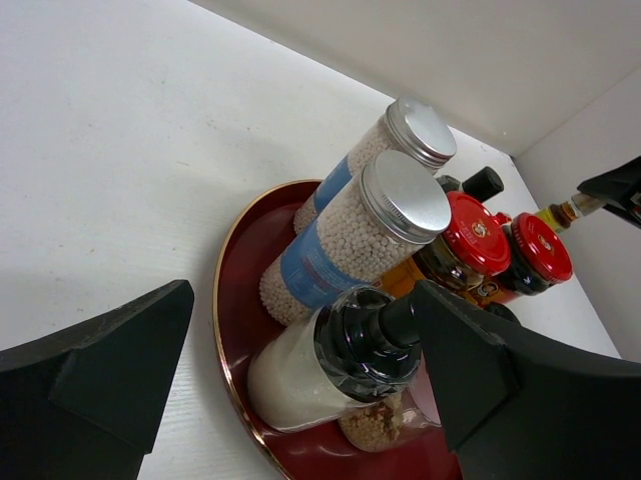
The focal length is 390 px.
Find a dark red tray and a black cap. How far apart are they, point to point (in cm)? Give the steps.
Dark red tray: pixel (314, 454), depth: about 26.6 cm
Black cap: pixel (484, 184), depth: about 31.5 cm
Offset in the image plane: about 23.7 cm
Depth offset = 31.5 - 26.6 = 4.9 cm
Distance = sqrt(offset in the image plane^2 + depth offset^2) = sqrt(23.7^2 + 4.9^2) = 24.2 cm
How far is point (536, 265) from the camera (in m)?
0.305
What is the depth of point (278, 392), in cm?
23.6
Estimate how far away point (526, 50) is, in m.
0.650
